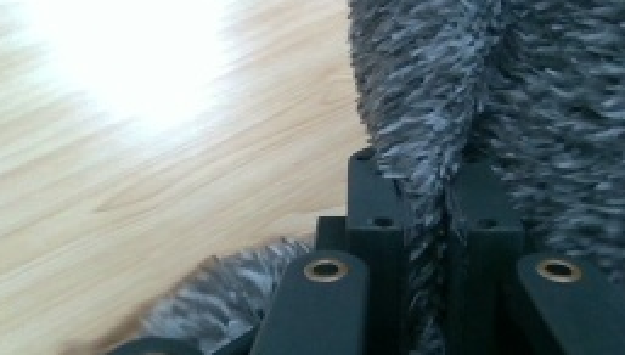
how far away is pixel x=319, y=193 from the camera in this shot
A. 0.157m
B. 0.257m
B

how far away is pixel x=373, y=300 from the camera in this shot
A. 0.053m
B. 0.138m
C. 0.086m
C

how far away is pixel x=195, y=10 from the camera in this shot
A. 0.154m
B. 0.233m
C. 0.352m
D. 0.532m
C

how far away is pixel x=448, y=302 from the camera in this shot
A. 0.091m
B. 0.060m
A

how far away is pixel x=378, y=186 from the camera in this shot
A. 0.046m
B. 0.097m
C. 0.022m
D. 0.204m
B

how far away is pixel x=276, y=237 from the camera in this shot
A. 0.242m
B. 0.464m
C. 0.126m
A

